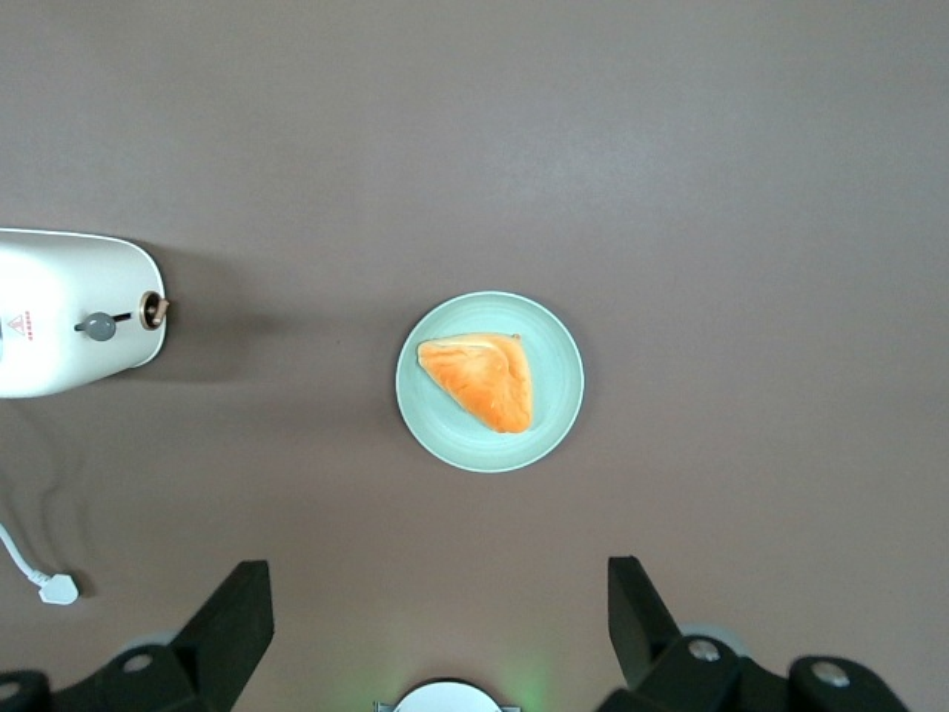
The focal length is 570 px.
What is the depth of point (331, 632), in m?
0.692
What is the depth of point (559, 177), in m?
0.584
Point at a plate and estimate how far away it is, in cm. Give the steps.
Location: (439, 423)
Opposite edges: (396, 381), (583, 381)
Apparent size = 583 − 396 = 187 px
Real size ≈ 20.0 cm
Depth = focal length × real size ÷ apparent size = 570 × 20.0 ÷ 187 = 61.0 cm
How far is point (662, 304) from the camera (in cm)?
61.3
